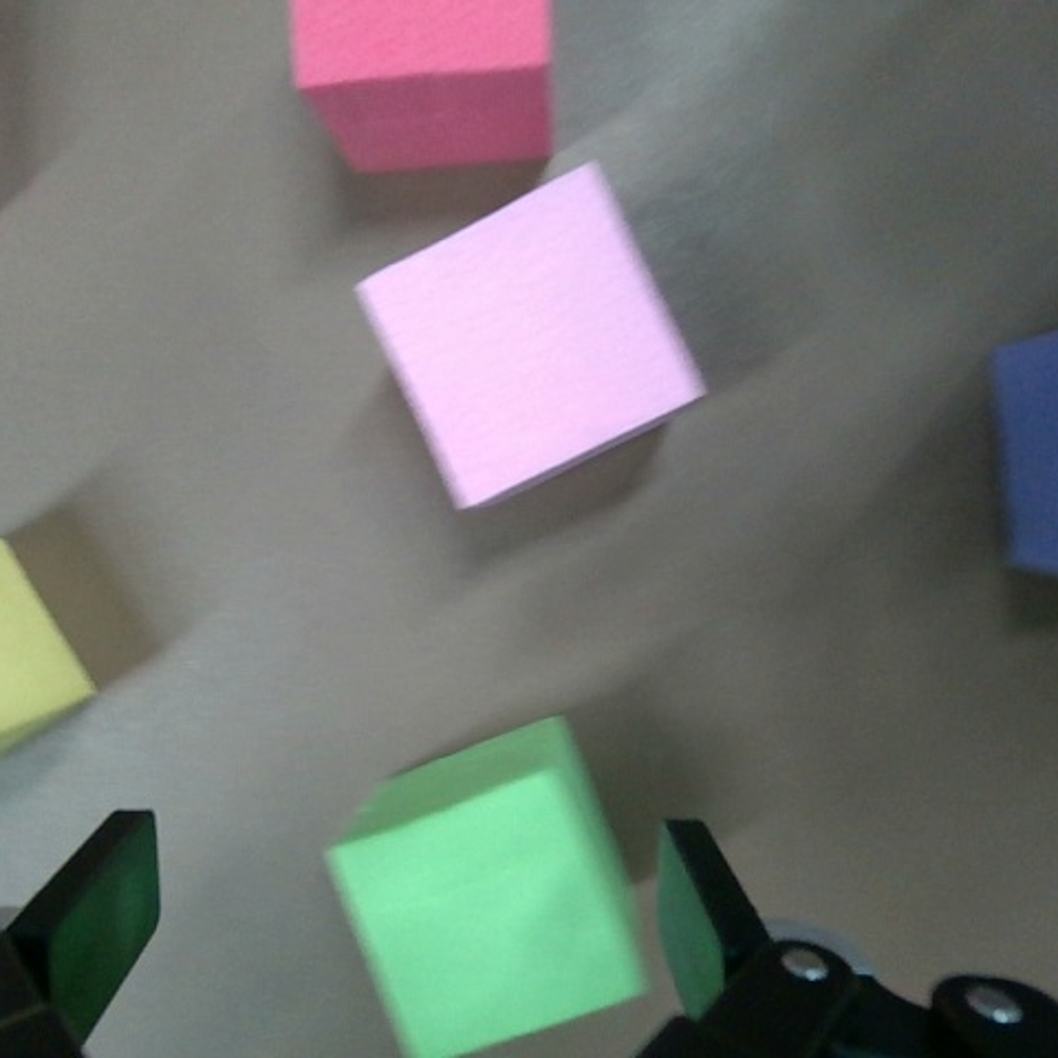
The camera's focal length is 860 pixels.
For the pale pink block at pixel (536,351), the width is 2.4 in.
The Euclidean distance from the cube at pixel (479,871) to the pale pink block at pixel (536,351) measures 4.9 in.
